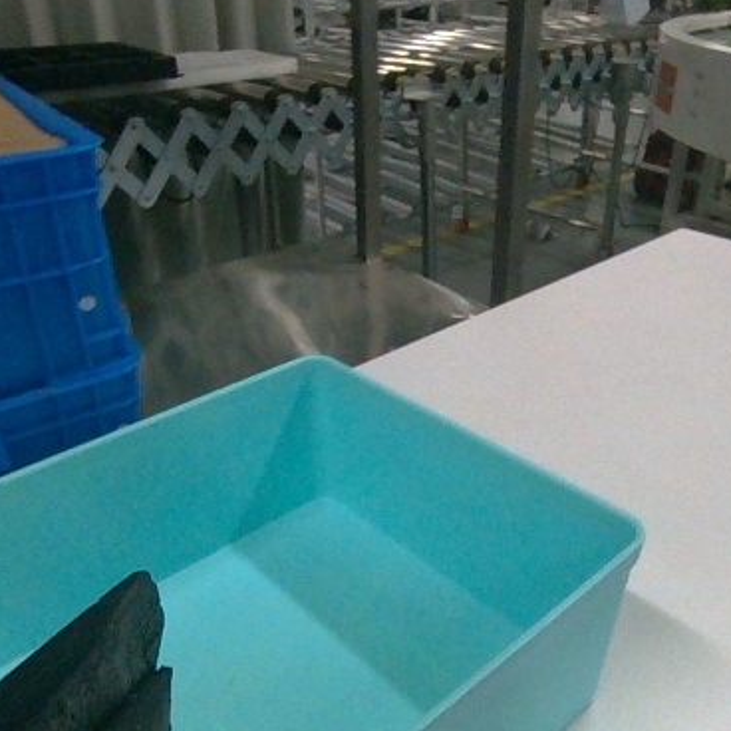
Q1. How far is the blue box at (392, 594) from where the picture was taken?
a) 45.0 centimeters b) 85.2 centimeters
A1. a

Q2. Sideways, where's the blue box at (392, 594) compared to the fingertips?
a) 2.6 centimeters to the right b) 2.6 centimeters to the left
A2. b

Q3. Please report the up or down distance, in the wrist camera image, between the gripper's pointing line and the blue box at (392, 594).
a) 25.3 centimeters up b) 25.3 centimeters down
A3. b

